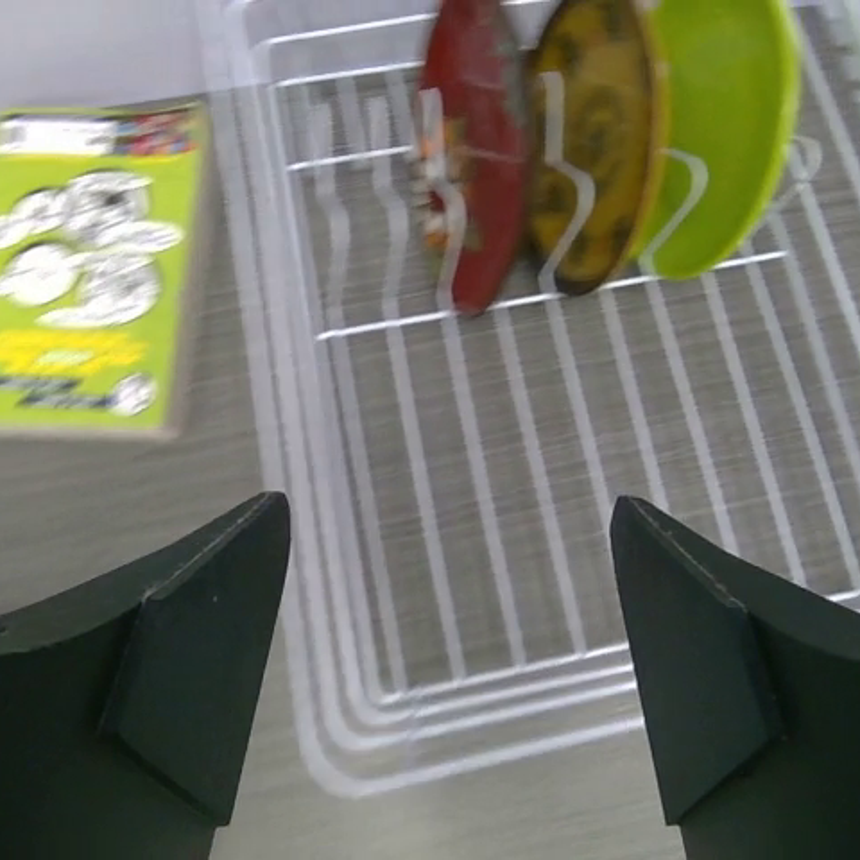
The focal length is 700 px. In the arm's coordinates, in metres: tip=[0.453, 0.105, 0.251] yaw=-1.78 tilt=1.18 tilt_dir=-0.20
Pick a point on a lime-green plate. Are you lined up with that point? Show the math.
Lime-green plate: at (733, 49)
Spot straight below the gripper: (457, 596)
Gap right in the picture ≈ 0.128 m
Gap up in the picture ≈ 0.240 m
Picture right, in the arm's axes = (cos(yaw), sin(yaw)) = (cos(-1.78), sin(-1.78)) = (-0.208, -0.978)
Picture up, in the arm's axes = (-sin(yaw), cos(yaw)) = (0.978, -0.208)
Move = gap right × picture right + gap up × picture up = 0.128 × (-0.208, -0.978) + 0.240 × (0.978, -0.208) = (0.208, -0.175) m
Goal = tip + move = (0.453, 0.105) + (0.208, -0.175) = (0.661, -0.070) m
Length of the move = √(0.208² + (-0.175)²) = 0.272 m
Lined up (within 0.02 m)? 0.272 ≥ 0.02, so no
